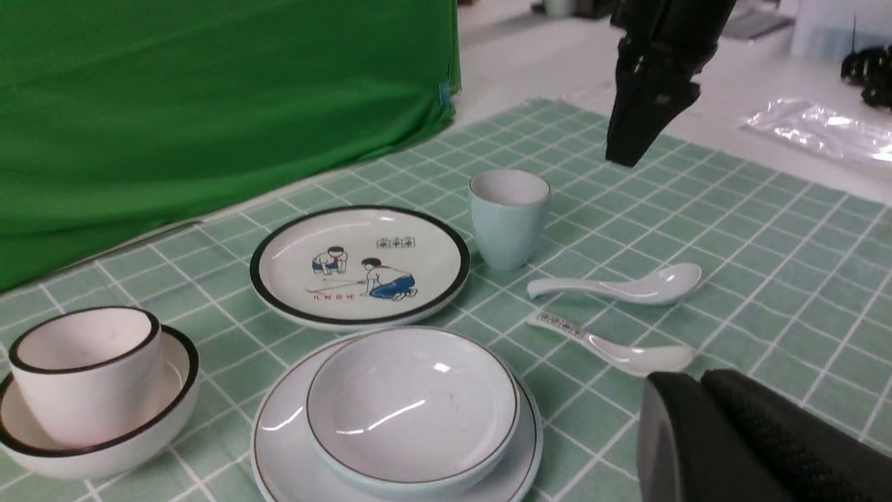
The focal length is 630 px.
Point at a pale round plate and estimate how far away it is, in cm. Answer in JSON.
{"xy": [360, 267], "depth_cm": 57.4}
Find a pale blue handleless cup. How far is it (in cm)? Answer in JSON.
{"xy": [509, 192], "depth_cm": 58.7}
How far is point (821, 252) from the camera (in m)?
0.632
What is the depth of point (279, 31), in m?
0.647
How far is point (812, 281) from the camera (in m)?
0.586
